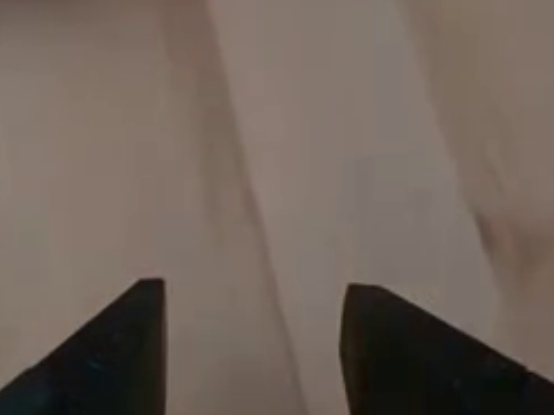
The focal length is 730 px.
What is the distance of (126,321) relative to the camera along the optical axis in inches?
3.46

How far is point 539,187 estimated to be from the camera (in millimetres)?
169

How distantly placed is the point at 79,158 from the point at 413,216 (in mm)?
80

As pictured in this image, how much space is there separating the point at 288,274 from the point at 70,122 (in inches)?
2.58

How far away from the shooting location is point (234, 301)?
6.43 inches

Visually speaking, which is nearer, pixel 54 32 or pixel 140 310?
pixel 140 310

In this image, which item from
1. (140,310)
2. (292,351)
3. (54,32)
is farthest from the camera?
(54,32)

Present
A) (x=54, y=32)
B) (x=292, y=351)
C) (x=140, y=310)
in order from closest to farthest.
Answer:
(x=140, y=310), (x=292, y=351), (x=54, y=32)

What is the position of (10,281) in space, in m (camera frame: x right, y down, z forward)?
(-0.063, 0.017, 0.165)

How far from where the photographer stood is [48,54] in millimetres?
181

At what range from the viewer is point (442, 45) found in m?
0.18

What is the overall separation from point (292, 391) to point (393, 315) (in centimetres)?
7.0

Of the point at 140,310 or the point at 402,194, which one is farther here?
the point at 402,194

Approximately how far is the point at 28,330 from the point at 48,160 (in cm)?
4.1

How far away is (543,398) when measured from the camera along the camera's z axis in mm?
73

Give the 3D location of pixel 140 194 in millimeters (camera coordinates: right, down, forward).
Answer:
(-33, -3, 171)

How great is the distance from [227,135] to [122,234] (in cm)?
3.4

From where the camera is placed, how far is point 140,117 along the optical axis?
0.18m

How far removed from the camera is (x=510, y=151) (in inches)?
6.76

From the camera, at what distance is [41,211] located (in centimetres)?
17.0

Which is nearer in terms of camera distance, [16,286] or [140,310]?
[140,310]

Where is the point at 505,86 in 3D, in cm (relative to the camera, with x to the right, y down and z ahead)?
(5.3, -2.8, 17.6)
